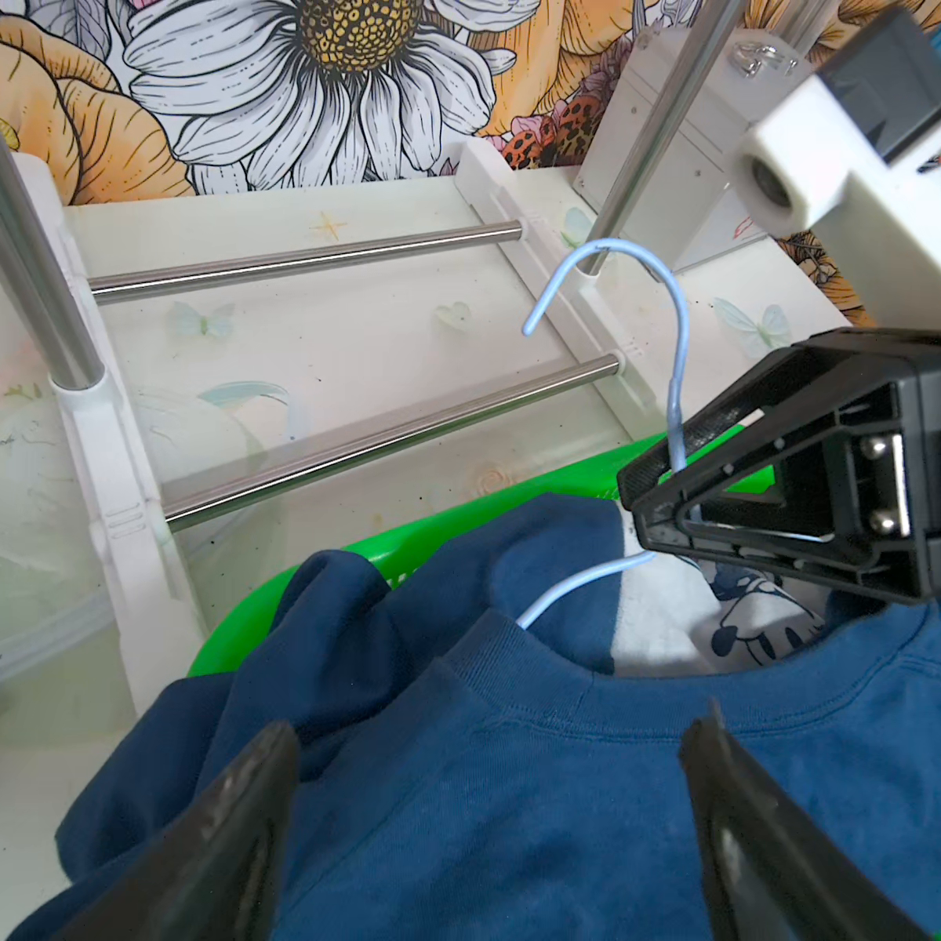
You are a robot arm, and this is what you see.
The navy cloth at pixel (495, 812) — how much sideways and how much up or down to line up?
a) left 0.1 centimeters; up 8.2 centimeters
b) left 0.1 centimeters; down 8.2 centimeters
b) left 0.1 centimeters; down 8.2 centimeters
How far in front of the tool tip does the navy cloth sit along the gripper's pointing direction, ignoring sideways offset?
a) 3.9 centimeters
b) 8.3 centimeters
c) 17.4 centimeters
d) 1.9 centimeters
a) 3.9 centimeters
